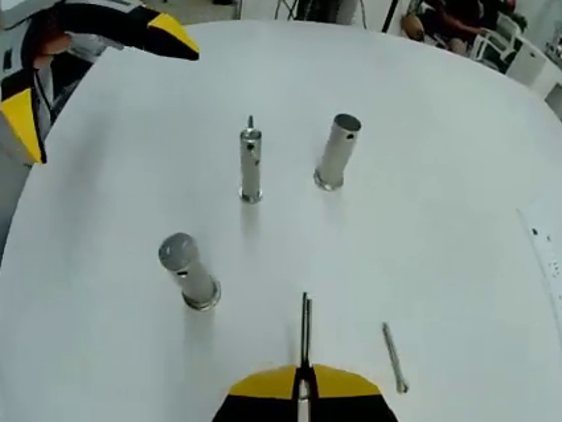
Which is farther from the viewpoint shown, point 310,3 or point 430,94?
point 310,3

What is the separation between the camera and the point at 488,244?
0.218 m

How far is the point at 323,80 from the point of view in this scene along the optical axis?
327mm

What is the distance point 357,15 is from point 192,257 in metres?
2.122

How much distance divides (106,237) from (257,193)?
0.126m

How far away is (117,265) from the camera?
17.9 centimetres

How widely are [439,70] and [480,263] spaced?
0.396m

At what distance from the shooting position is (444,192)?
0.245 metres

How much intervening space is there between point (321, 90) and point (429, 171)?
6.07 inches

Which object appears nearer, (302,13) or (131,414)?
(131,414)

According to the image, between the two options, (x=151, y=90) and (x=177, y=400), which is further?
(x=151, y=90)

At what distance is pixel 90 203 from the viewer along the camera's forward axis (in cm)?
20.6

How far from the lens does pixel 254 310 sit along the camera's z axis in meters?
0.173

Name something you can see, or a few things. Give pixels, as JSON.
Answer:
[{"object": "cotter pin", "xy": [304, 330]}]

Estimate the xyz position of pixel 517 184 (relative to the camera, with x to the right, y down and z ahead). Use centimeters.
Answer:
(31.6, -4.7, 27.7)

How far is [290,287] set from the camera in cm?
18.3

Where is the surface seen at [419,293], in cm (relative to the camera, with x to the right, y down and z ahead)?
(10.5, 6.0, 18.7)

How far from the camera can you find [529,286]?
0.645ft
